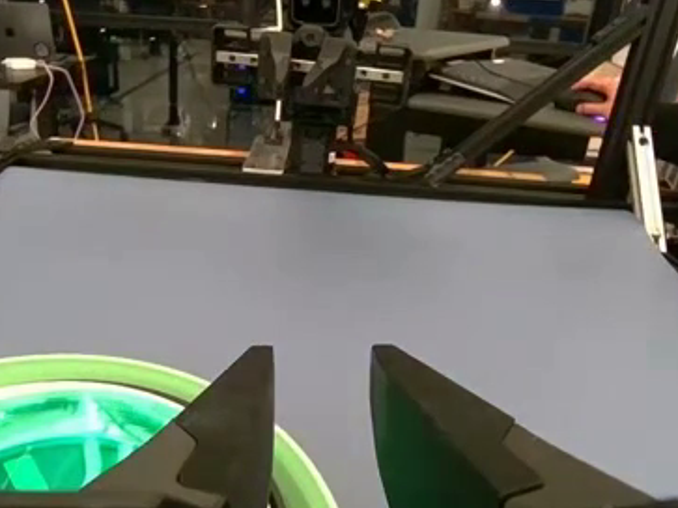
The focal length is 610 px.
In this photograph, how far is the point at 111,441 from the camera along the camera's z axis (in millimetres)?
276

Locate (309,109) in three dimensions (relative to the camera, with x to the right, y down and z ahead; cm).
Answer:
(-3.8, -17.2, 72.1)

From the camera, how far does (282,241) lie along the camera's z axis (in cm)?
59.0

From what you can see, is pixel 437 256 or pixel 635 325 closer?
pixel 635 325

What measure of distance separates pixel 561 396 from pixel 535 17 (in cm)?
366.7

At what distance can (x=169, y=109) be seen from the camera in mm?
3391

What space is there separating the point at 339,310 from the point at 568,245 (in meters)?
0.312

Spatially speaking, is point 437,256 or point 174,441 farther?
point 437,256

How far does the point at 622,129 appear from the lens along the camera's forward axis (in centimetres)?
75.7

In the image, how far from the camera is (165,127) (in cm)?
340.4

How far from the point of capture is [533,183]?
0.833 metres

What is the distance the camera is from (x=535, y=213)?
2.472ft

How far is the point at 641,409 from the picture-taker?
1.357 ft

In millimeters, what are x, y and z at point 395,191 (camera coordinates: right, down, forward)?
(66, -77, 762)

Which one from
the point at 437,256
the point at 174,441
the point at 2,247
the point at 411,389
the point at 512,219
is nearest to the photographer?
the point at 174,441

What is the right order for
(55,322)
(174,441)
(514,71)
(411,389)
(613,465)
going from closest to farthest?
(174,441) → (411,389) → (613,465) → (55,322) → (514,71)

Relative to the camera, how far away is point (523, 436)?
2.95 inches

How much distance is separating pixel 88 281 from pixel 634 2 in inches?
25.82

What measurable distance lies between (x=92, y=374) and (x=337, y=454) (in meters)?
0.140

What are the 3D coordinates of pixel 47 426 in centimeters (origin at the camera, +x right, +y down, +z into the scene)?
(-14.0, 8.3, 27.3)

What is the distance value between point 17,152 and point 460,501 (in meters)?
0.811

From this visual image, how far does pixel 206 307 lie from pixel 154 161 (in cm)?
38.2

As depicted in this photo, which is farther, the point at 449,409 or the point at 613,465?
the point at 613,465
